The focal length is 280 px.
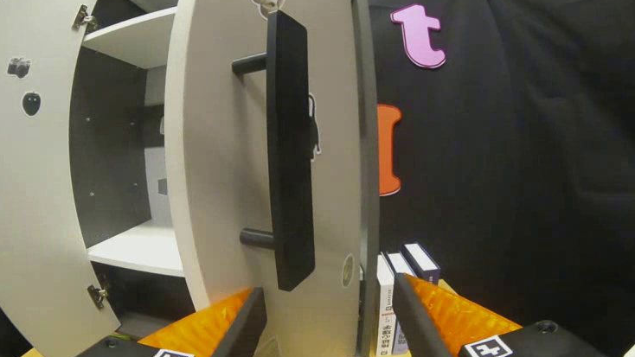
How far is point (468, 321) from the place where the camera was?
86 mm

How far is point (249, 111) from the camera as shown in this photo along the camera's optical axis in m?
0.154

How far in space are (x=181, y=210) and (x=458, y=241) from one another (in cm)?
86.7

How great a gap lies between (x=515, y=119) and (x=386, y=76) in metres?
0.487

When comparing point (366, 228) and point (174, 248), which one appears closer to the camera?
point (366, 228)

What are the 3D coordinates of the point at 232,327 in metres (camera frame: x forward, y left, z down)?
(0.100, 0.037, 0.074)

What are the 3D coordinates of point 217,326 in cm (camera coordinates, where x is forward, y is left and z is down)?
(10.1, 4.4, 7.5)

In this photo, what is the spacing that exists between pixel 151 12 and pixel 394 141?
30.43 inches

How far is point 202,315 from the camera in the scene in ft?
0.353

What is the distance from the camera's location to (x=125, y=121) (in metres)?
0.491

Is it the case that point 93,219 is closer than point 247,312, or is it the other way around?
point 247,312

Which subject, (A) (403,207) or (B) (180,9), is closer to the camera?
(B) (180,9)

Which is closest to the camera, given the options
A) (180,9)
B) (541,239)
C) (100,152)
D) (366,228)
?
(180,9)

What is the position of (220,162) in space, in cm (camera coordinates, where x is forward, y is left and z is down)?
(13.5, 5.0, -0.9)

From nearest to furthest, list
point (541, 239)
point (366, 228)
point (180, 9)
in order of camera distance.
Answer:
point (180, 9) < point (366, 228) < point (541, 239)

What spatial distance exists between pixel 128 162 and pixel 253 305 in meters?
0.553

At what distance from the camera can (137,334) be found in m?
0.366

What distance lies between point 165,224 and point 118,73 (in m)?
0.407

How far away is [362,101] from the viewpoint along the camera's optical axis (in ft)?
1.018

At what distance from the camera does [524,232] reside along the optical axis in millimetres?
739

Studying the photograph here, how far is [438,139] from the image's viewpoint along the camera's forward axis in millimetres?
750

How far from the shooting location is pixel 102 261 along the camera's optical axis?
13.75 inches

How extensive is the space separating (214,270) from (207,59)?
0.408 ft
